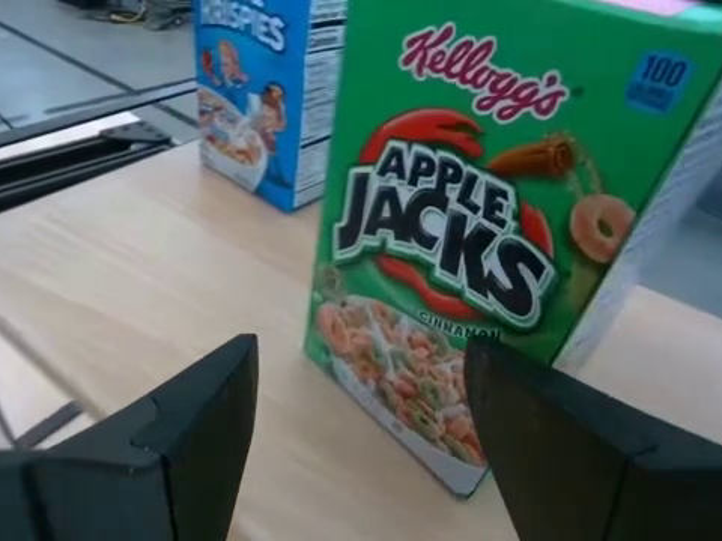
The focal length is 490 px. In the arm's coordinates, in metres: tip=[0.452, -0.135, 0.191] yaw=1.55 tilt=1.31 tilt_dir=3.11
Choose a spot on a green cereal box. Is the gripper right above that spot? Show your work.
Green cereal box: at (546, 117)
Going straight down, the gripper lands at: (344, 484)
Gap right in the image ≈ 0.027 m
Gap up in the image ≈ 0.007 m
Image right, in the arm's axes = (cos(yaw), sin(yaw)) = (cos(1.55), sin(1.55)) = (0.021, 1.000)
Image up, in the arm's axes = (-sin(yaw), cos(yaw)) = (-1.000, 0.021)
Move = gap right × image right + gap up × image up = 0.027 × (0.021, 1.000) + 0.007 × (-1.000, 0.021) = (-0.006, 0.027) m
Target = tip + move = (0.452, -0.135) + (-0.006, 0.027) = (0.446, -0.108) m
Length of the move = √((-0.006)² + 0.027²) = 0.028 m
Lined up (within 0.02 m)? 0.028 ≥ 0.02, so no
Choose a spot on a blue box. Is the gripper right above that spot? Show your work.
Blue box: at (269, 42)
Going straight down, the gripper lands at: (344, 484)
Gap right in the image ≈ -0.033 m
Gap up in the image ≈ 0.143 m
Image right, in the arm's axes = (cos(yaw), sin(yaw)) = (cos(1.55), sin(1.55)) = (0.021, 1.000)
Image up, in the arm's axes = (-sin(yaw), cos(yaw)) = (-1.000, 0.021)
Move = gap right × image right + gap up × image up = -0.033 × (0.021, 1.000) + 0.143 × (-1.000, 0.021) = (-0.144, -0.030) m
Target = tip + move = (0.452, -0.135) + (-0.144, -0.030) = (0.308, -0.165) m
Length of the move = √((-0.144)² + (-0.030)²) = 0.147 m
Lined up (within 0.02 m)? 0.147 ≥ 0.02, so no
